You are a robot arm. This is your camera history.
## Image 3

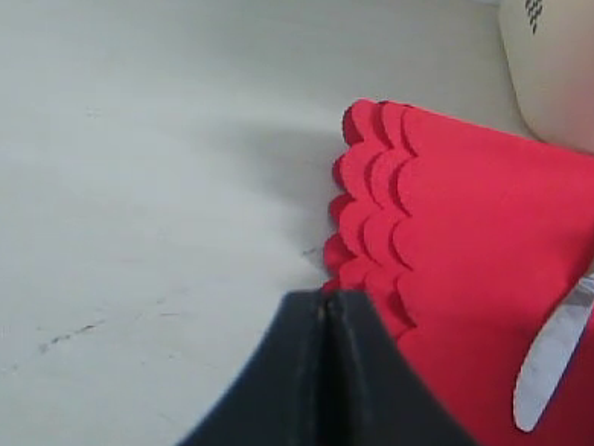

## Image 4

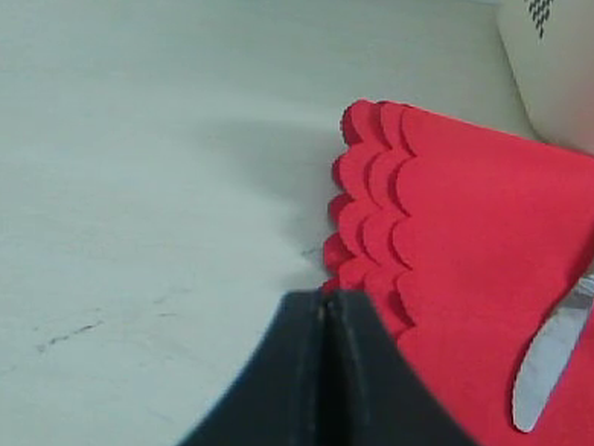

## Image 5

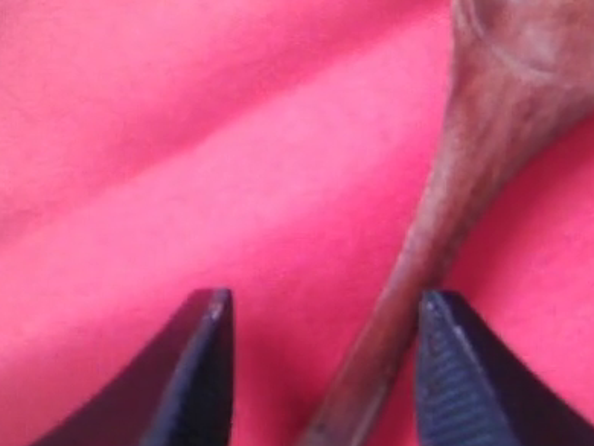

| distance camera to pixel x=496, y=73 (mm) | 119 |
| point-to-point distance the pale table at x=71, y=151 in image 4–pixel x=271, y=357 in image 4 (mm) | 360 |
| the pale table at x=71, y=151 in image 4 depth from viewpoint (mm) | 428 |
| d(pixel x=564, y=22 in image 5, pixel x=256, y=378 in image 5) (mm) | 83 |
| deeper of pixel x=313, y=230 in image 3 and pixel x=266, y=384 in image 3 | pixel x=313, y=230 in image 3 |
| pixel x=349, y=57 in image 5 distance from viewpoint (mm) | 124 |
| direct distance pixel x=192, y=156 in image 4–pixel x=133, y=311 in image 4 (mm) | 120 |
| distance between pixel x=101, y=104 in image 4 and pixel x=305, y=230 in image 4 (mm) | 162 |
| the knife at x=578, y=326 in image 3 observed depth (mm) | 361 |
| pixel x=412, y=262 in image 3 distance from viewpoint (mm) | 384 |
